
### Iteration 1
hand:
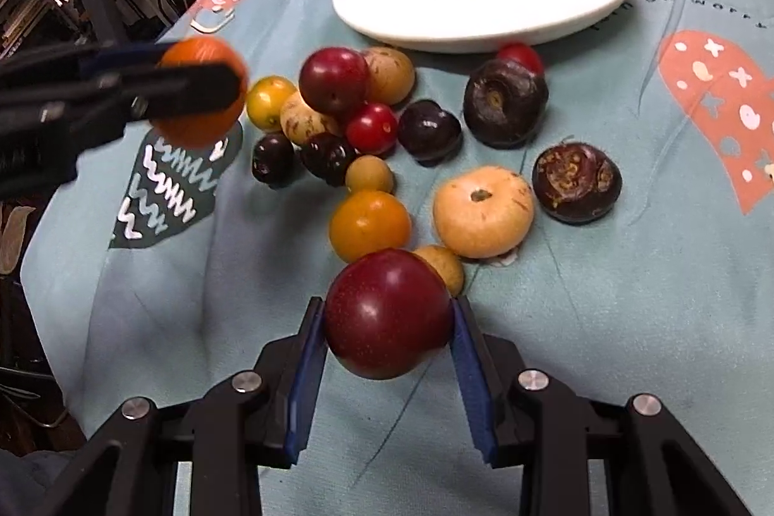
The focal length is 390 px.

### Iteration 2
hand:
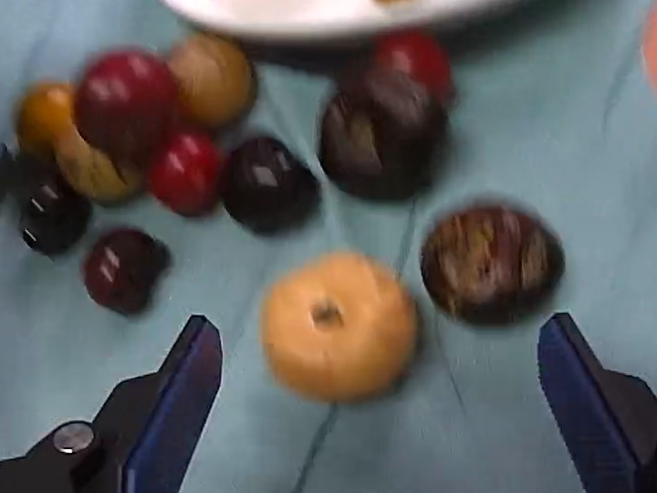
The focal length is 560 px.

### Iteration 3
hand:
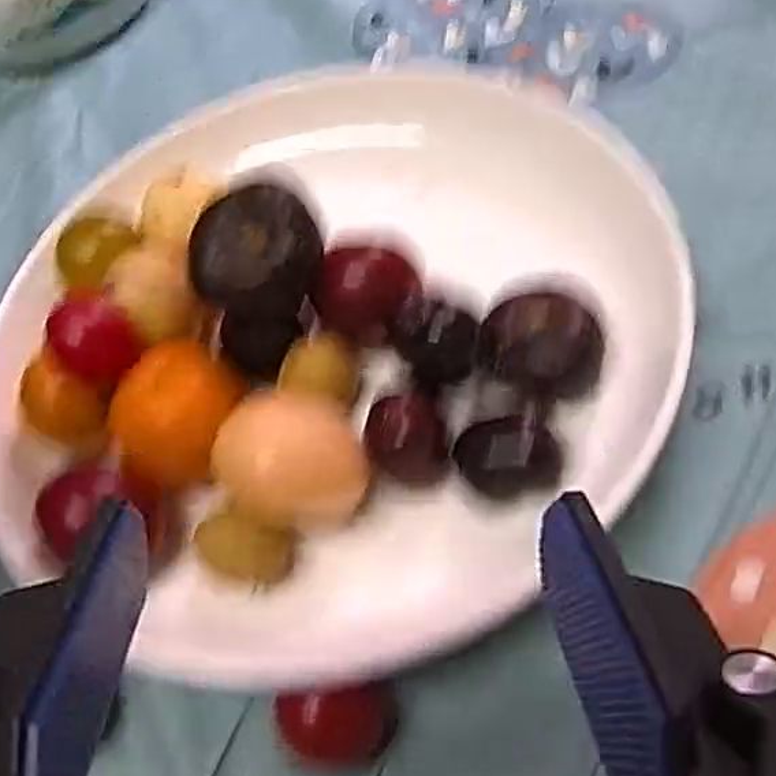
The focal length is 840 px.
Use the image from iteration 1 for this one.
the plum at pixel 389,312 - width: 38 mm
